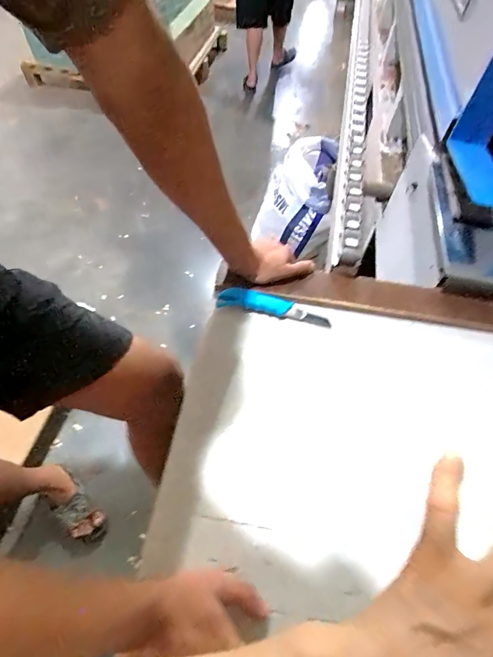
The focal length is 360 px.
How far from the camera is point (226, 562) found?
40.6cm

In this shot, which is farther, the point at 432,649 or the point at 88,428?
the point at 88,428

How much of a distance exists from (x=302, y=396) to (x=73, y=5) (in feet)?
2.38

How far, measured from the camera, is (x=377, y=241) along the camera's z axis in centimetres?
115.4

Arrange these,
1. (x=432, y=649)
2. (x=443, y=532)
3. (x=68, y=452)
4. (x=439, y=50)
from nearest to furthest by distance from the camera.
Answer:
(x=432, y=649), (x=443, y=532), (x=439, y=50), (x=68, y=452)

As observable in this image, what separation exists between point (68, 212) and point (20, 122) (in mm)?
547

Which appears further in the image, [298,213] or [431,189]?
[298,213]

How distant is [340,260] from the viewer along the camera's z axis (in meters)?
0.63

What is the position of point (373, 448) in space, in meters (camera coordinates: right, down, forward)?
(0.270, 0.255, 0.759)

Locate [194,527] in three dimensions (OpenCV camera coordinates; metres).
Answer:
(-0.062, 0.239, 0.428)

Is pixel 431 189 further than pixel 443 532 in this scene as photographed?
Yes

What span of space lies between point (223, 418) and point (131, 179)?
1.79m

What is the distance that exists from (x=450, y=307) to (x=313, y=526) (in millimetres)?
506

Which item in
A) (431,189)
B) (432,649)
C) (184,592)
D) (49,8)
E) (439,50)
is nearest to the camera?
(432,649)

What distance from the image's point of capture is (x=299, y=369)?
0.79 meters

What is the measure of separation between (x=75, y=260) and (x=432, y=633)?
1.99 meters

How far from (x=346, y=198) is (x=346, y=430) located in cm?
49.4

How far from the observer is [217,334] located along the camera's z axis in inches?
22.77

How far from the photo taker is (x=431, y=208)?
0.74 m

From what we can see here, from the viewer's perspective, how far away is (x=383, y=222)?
3.611 ft

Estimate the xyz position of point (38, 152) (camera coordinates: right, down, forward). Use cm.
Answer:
(-112.0, -94.8, 191.9)

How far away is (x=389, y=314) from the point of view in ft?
2.04

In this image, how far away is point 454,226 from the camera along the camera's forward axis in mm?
656
